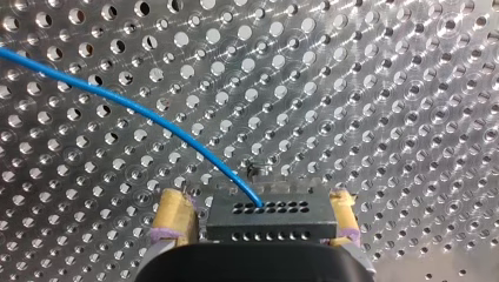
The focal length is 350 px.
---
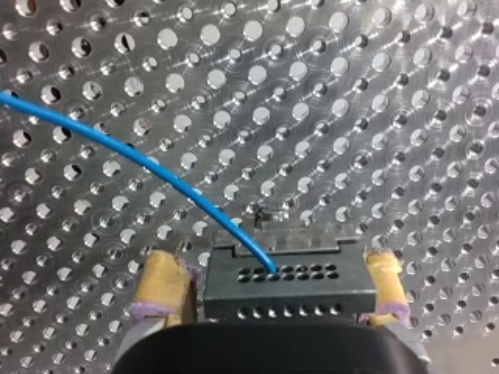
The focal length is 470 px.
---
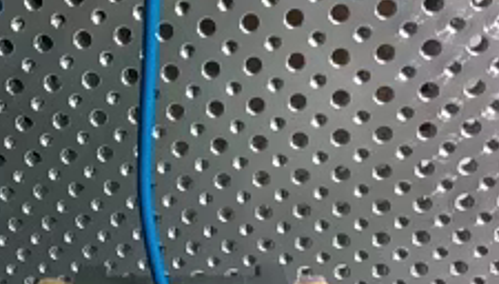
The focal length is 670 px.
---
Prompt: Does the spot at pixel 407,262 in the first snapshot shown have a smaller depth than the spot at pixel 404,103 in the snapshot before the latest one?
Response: Nope.

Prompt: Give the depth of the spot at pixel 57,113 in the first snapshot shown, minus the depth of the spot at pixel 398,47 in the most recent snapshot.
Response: -6.5cm.

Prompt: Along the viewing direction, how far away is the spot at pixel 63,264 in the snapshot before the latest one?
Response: 28.7cm.

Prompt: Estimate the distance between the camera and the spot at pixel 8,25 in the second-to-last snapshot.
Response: 23.3cm.

